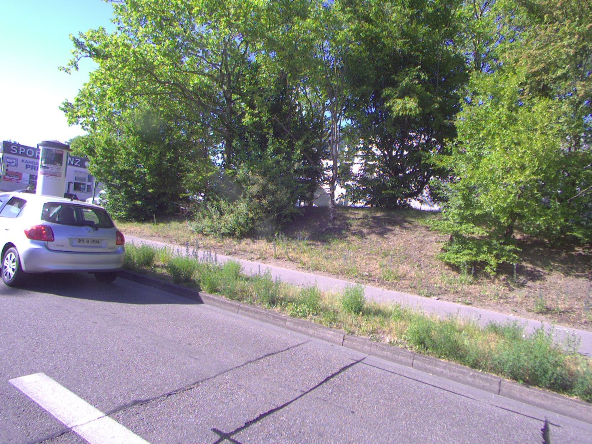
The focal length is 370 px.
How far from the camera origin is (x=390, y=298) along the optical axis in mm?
7913

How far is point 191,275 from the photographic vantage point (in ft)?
24.5

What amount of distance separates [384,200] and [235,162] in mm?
6754

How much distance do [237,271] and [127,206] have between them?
10990 mm

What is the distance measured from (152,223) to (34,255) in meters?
11.4

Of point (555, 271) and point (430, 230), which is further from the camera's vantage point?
point (430, 230)

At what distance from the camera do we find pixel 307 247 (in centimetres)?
1252

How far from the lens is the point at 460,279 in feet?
30.8

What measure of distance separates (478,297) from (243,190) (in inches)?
370

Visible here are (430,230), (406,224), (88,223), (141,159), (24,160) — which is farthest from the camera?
(24,160)

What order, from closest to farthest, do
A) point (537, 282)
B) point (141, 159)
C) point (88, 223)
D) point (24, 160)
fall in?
point (88, 223) → point (537, 282) → point (141, 159) → point (24, 160)

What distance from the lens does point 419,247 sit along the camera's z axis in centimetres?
1152

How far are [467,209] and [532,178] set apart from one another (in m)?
2.32

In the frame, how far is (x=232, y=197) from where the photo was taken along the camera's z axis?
14.8 m

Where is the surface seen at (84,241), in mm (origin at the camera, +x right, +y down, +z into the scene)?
(-3604, 328, 6350)

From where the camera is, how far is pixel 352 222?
13969 millimetres

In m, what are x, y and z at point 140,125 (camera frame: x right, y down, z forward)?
(-7.59, -4.56, 18.28)

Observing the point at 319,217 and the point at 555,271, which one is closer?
the point at 555,271

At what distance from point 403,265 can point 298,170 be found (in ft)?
22.5

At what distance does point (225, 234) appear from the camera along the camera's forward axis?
14.3m

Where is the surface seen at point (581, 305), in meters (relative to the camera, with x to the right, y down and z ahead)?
(6.32, 1.77, 7.84)

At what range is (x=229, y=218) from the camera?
45.5ft

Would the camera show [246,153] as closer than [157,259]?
No
